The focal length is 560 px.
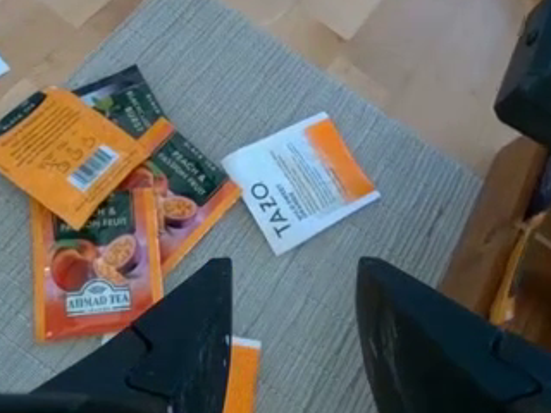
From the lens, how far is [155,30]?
35.3 cm

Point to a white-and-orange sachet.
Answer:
(236, 398)

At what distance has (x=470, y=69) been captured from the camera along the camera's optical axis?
42.7 centimetres

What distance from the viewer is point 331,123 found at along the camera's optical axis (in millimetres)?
369

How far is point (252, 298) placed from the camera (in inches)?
12.37

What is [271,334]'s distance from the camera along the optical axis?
31.1 cm

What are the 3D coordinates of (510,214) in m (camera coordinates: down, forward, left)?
(0.004, 0.331, -0.133)

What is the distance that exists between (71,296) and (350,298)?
6.20 inches

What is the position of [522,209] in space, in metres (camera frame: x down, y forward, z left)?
(0.001, 0.333, -0.141)

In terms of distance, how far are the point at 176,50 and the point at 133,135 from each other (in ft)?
0.232

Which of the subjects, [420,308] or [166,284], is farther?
[166,284]

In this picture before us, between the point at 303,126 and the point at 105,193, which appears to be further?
the point at 303,126

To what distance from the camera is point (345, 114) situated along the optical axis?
0.376m

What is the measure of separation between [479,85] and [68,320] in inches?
13.02

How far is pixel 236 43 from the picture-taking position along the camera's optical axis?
36.9 centimetres

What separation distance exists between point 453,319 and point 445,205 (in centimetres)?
30.9

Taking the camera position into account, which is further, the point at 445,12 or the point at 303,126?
the point at 445,12

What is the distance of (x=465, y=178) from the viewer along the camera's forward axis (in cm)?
39.0
